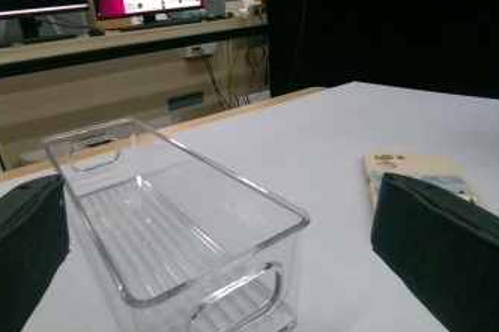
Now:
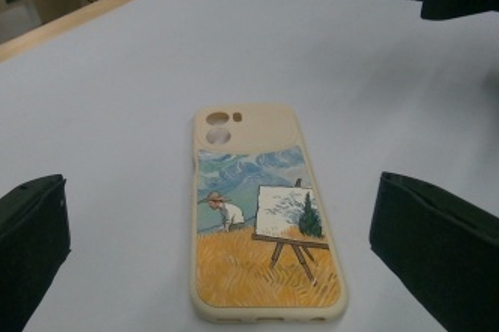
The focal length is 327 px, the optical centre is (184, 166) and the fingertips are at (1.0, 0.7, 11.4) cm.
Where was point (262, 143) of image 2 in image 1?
[425, 171]
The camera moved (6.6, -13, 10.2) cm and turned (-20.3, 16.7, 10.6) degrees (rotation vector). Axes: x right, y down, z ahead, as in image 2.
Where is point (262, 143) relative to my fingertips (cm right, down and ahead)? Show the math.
In image 1: (425, 171)
Lens distortion: small
Without the rotation = (425, 171) rotated by (20.3, -16.7, -10.6) degrees = (300, 25)
Disparity in y = 25 - 143 = -118 px
Pixels from centre = 25 - 166 = -141 px
Depth = (focal length * move down - pixels from centre * move ahead) / disparity = (327 * (-13) - (-141) * 10.2) / (-118) = (-4251 - (-1438.2)) / (-118) = -2812.8 / (-118) = 23.8 cm
Right of the camera = (x - centre x) * depth / focal length = (262 - 184) * 23.8 / 327 = 5.7 cm
Down from the camera = (y - centre y) * depth / focal length = (143 - 166) * 23.8 / 327 = -1.7 cm
Offset = (right, down, depth) - fingertips = (5.7, -1.7, 23.8) - (1.0, 0.7, 11.4) = (4.7, -2.4, 12.4) cm
If I closed now, would that point be between the fingertips? no
